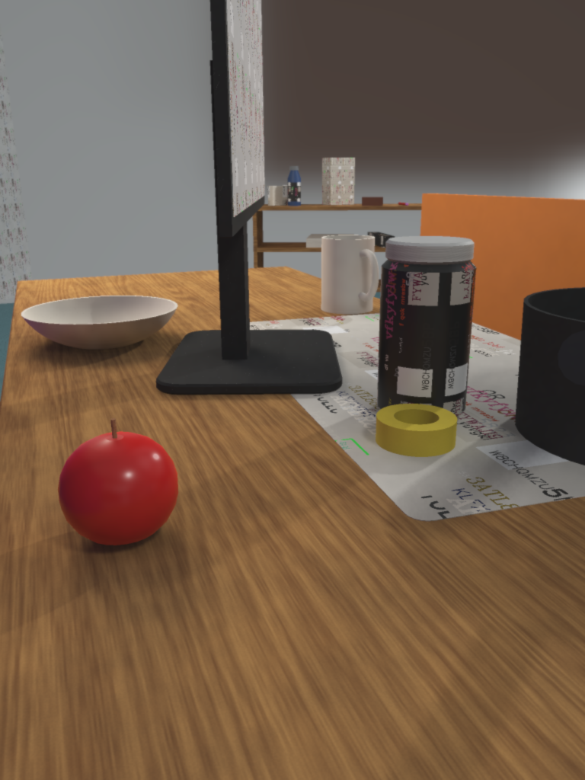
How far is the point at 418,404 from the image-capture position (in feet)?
1.650

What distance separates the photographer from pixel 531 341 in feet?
1.532

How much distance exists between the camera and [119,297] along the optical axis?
2.804 feet

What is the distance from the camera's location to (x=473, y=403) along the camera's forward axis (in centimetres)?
56.2

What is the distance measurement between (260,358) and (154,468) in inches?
13.47

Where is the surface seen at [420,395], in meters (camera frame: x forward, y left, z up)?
(0.504, -0.096, -0.004)

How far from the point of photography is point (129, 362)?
0.693m

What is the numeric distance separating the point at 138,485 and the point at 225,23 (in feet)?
0.839

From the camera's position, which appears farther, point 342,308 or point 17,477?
point 342,308

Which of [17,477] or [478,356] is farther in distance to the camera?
[478,356]

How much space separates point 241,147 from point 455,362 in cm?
22.1

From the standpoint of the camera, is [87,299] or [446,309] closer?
[446,309]

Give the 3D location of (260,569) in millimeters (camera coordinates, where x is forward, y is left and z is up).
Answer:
(328, 16, -88)

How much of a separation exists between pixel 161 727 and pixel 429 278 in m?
0.345

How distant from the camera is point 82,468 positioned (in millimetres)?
327

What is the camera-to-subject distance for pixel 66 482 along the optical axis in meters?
0.330

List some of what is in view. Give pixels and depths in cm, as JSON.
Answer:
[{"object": "monitor", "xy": [238, 190], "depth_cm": 44.1}]

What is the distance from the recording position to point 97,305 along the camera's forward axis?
84.8 cm
